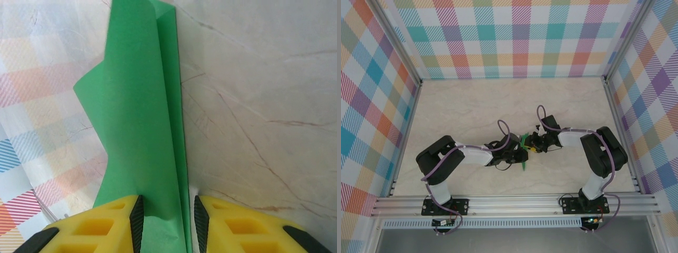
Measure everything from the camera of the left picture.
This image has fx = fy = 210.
To aim the arm at the paper plane at 143,132, jog it 1.0 centimetres left and 3.6 centimetres up.
Measured from the camera, the paper plane at 143,132 is 7.8 centimetres away.
